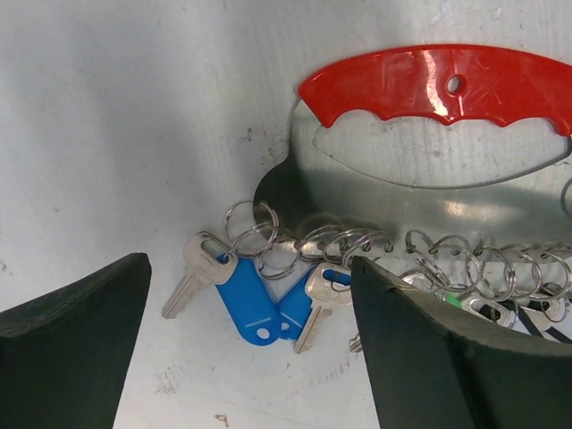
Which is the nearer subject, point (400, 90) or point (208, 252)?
point (400, 90)

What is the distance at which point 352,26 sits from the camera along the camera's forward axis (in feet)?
0.48

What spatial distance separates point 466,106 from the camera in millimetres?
154

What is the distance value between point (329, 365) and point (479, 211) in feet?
0.34

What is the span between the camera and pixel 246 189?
0.17 meters

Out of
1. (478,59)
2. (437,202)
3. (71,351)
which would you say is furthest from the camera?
(437,202)

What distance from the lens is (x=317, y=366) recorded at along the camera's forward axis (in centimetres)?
20.1

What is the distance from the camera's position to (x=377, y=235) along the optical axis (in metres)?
0.17

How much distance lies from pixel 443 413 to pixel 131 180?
14.2 centimetres

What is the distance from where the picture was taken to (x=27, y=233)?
171 millimetres

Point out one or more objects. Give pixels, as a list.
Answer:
- flat silvery-grey keyring (440,206)

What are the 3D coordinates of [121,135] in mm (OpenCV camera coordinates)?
(-68, -33, 157)

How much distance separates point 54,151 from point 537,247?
0.22 metres

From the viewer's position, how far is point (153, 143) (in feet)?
0.52

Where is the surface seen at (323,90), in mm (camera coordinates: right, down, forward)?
(14, -48, 152)

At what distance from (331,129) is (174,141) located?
6.5 centimetres

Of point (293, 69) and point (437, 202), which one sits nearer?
point (293, 69)

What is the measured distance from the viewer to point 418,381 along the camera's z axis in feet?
0.28
